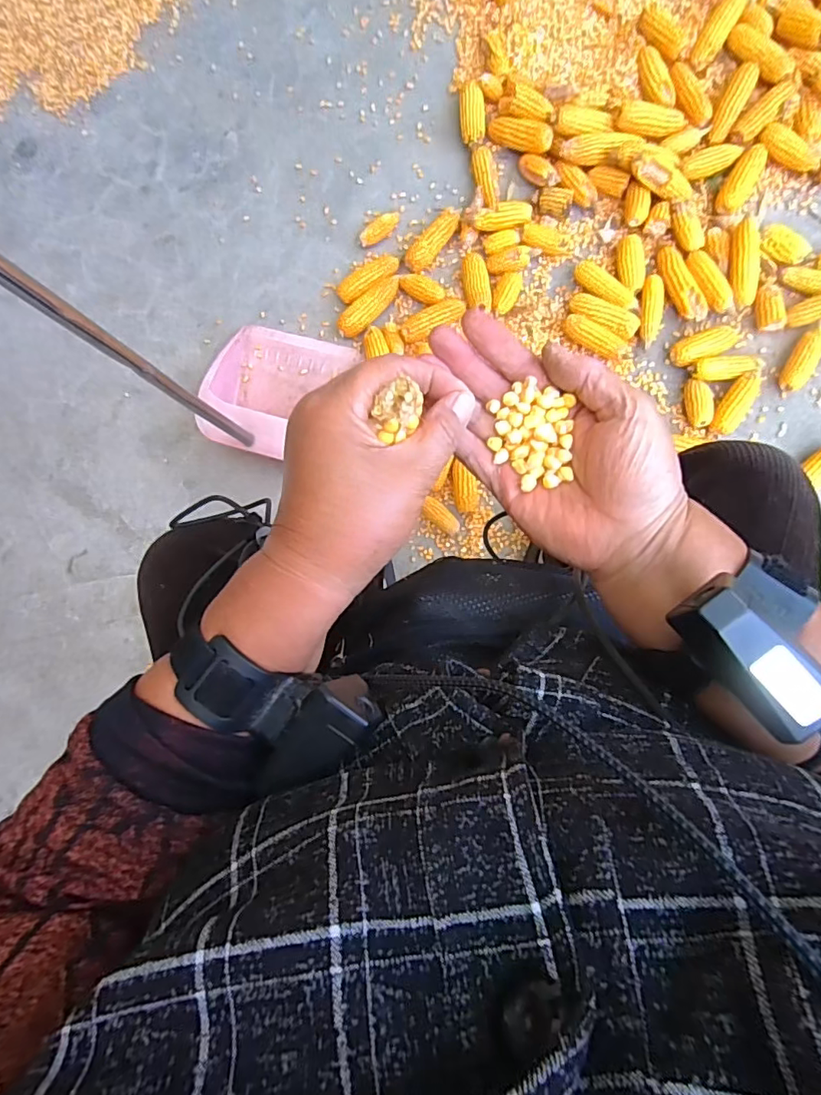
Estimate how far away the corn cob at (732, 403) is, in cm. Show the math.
Endpoints: (755, 371), (717, 435)
True size ≈ 12.8 cm
Apparent size = √((755 - 717)² + (435 - 371)²) = 74 px
Focal length ≈ 540 px
Distance from the camera = focal length · true size / apparent size = 540 · 12.8 / 74 = 93.4 cm
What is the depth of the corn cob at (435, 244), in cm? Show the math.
Endpoints: (453, 210), (410, 271)
True size ≈ 14.6 cm
Apparent size = √((453 - 410)² + (271 - 210)²) = 75 px
Distance from the camera = focal length · true size / apparent size = 540 · 14.6 / 75 = 105.1 cm
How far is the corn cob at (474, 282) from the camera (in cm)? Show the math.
Endpoints: (472, 252), (479, 308)
True size ≈ 10.6 cm
Apparent size = √((479 - 472)² + (308 - 252)²) = 56 px
Distance from the camera = focal length · true size / apparent size = 540 · 10.6 / 56 = 102.2 cm
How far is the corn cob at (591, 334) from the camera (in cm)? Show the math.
Endpoints: (562, 323), (624, 354)
True size ≈ 12.4 cm
Apparent size = √((624 - 562)² + (354 - 323)²) = 69 px
Distance from the camera = focal length · true size / apparent size = 540 · 12.4 / 69 = 97.0 cm
